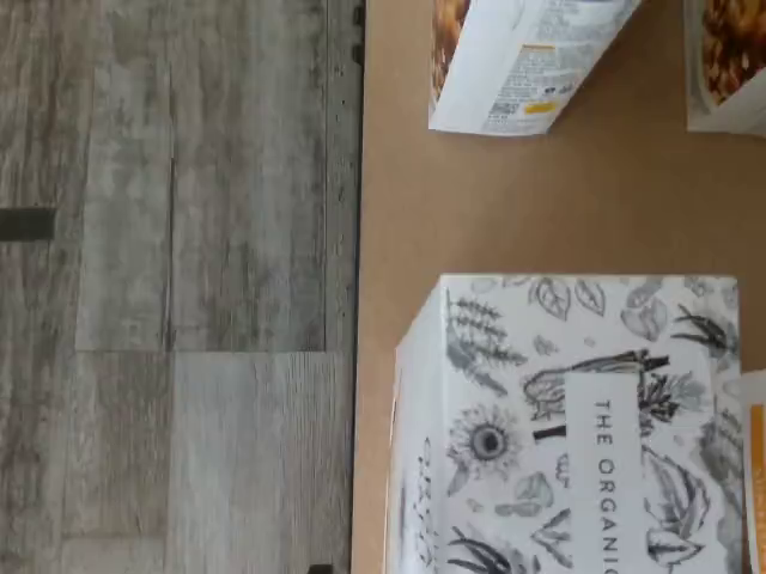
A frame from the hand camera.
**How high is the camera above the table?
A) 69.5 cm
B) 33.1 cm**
B

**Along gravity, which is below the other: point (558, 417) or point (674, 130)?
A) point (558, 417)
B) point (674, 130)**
B

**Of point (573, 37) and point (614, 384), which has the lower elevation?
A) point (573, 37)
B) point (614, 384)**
A

